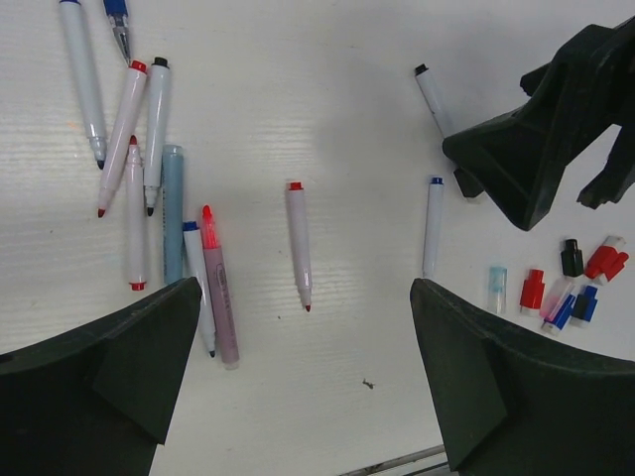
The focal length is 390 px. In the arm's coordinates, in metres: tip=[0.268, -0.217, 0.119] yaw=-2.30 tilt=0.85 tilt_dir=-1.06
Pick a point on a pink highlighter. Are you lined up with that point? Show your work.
Pink highlighter: pixel (212, 252)
Where the gripper would land if lowered straight down: (252, 253)
Offset right in the picture ~ -0.025 m
Offset up in the picture ~ 0.003 m
Picture right, in the arm's axes = (cos(yaw), sin(yaw)) = (cos(-2.30), sin(-2.30)) = (-0.666, -0.746)
Picture up, in the arm's axes = (-sin(yaw), cos(yaw)) = (0.746, -0.666)
Move = offset right * picture right + offset up * picture up = -0.025 * (-0.666, -0.746) + 0.003 * (0.746, -0.666) = (0.019, 0.017) m
Goal = tip + move = (0.268, -0.217) + (0.019, 0.017) = (0.287, -0.200) m
Distance to move = sqrt(0.019**2 + 0.017**2) = 0.025 m
Lined up (within 0.02 m)? 0.025 >= 0.02, so no
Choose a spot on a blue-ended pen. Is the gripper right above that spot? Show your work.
Blue-ended pen: pixel (117, 14)
Where the gripper would land if lowered straight down: (252, 253)
Offset right in the picture ~ -0.070 m
Offset up in the picture ~ 0.133 m
Picture right, in the arm's axes = (cos(yaw), sin(yaw)) = (cos(-2.30), sin(-2.30)) = (-0.666, -0.746)
Picture up, in the arm's axes = (-sin(yaw), cos(yaw)) = (0.746, -0.666)
Move = offset right * picture right + offset up * picture up = -0.070 * (-0.666, -0.746) + 0.133 * (0.746, -0.666) = (0.146, -0.036) m
Goal = tip + move = (0.268, -0.217) + (0.146, -0.036) = (0.414, -0.253) m
Distance to move = sqrt(0.146**2 + (-0.036)**2) = 0.150 m
Lined up (within 0.02 m)? 0.150 >= 0.02, so no
